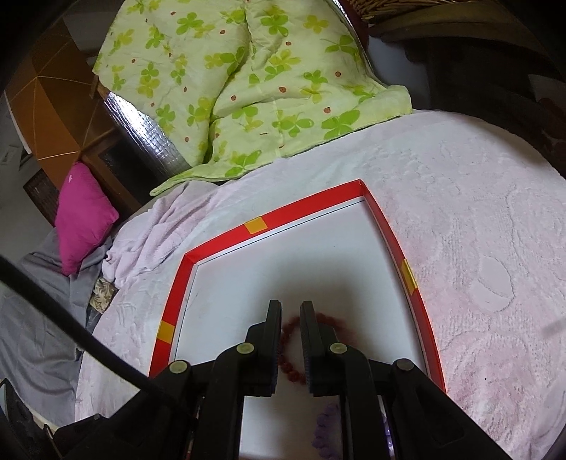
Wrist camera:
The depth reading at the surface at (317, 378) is 6.9 cm.
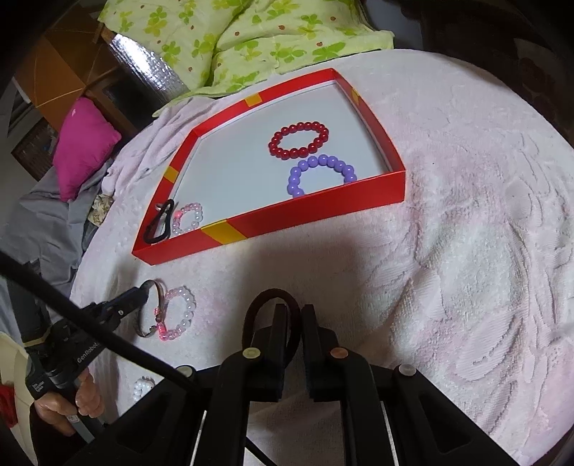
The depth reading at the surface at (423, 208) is 13.1 cm.
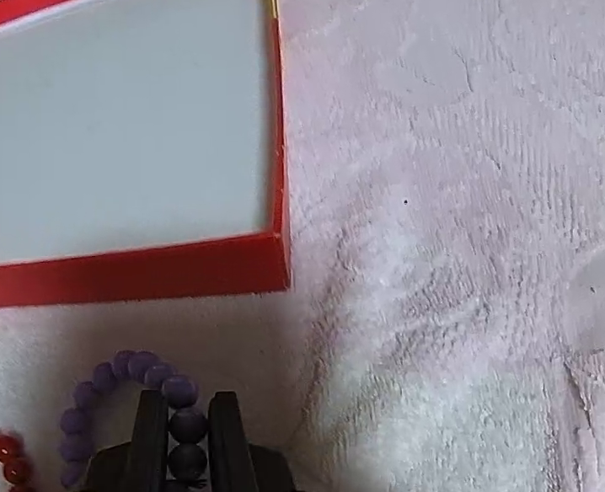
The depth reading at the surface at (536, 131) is 20.6 cm.
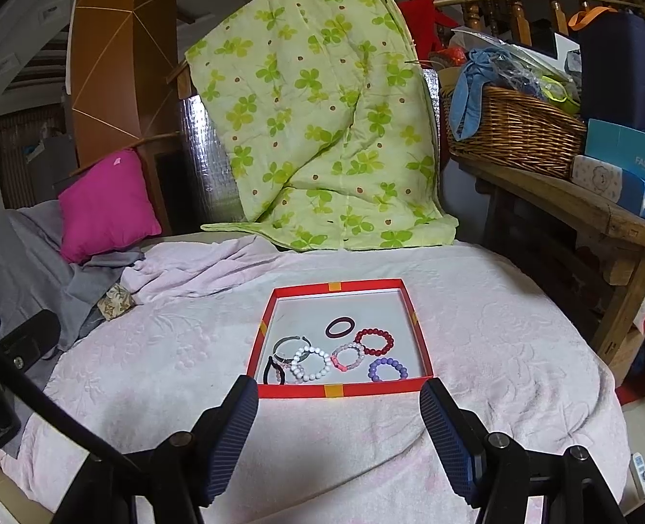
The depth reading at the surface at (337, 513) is 23.1 cm.
